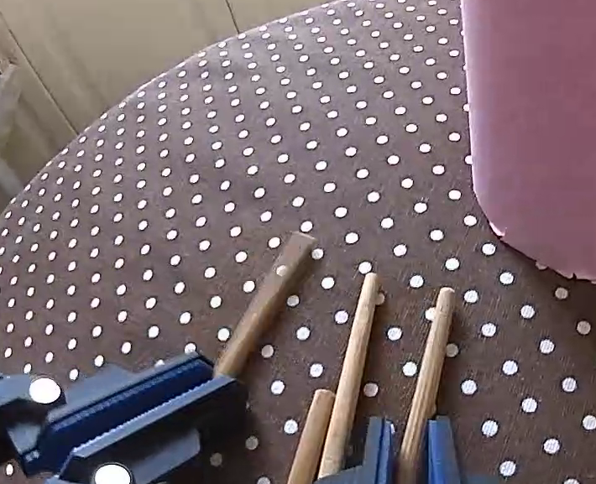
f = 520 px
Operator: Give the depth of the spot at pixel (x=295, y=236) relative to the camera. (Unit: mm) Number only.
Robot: 167
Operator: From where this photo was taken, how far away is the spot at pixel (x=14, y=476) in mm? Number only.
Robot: 148
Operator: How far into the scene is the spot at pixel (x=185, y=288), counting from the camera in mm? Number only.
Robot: 169
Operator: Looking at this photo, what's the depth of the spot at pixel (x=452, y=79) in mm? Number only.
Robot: 194
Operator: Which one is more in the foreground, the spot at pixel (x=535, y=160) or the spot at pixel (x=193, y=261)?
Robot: spot at pixel (x=535, y=160)
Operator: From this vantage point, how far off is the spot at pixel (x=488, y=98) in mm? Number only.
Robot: 115
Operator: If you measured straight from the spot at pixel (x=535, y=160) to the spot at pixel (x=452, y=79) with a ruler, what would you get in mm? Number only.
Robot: 95
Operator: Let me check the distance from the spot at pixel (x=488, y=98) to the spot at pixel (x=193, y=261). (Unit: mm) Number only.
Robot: 108
